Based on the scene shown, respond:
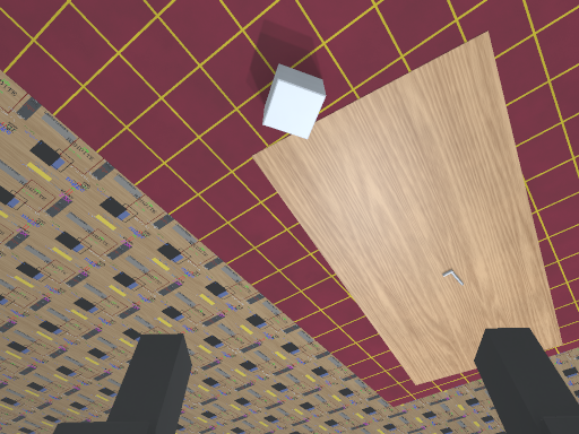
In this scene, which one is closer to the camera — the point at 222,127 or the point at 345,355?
the point at 222,127

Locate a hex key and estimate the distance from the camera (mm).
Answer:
(454, 275), 509 mm

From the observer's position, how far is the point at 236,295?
153.3 centimetres

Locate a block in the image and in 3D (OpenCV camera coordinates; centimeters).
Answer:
(293, 102), at (0.3, -9.6, 32.5)

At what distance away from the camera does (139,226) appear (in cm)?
131.5

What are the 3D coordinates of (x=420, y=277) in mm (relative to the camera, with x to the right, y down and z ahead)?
(174, 81, 516)

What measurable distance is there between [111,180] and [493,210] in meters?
1.09

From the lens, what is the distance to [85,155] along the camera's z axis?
1147mm

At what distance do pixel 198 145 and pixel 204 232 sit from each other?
117 mm

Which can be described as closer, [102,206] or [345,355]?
[345,355]

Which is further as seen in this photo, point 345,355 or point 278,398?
point 278,398

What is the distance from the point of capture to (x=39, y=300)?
5.062 ft

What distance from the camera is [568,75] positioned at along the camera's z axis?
1.162 feet

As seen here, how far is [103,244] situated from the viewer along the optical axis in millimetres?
1364

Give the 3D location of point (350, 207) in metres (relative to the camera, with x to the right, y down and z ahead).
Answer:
(0.069, -0.011, 0.444)

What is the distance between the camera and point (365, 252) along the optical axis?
0.49 m

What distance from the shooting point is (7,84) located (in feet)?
3.34

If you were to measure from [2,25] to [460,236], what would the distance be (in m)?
0.51

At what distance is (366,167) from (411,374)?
0.43 meters
